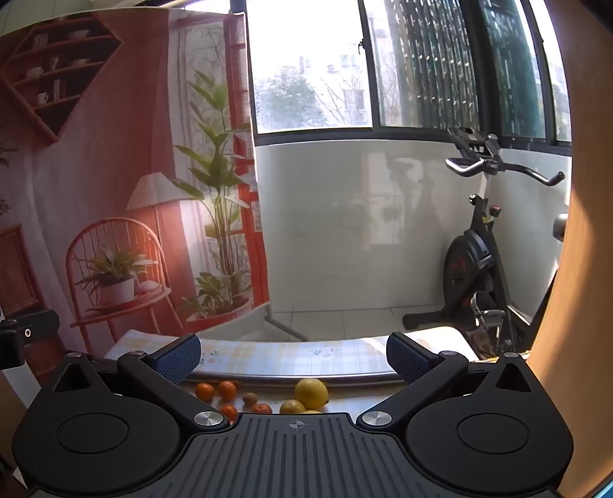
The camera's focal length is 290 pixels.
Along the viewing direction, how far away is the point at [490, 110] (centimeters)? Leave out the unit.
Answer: 124.8
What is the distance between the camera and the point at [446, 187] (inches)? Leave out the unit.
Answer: 54.4
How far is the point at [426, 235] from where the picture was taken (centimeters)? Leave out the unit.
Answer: 150.4
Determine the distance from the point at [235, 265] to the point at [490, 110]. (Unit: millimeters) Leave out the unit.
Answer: 1767
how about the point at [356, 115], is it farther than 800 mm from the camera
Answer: Yes.
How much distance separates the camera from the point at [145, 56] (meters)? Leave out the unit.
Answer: 0.771
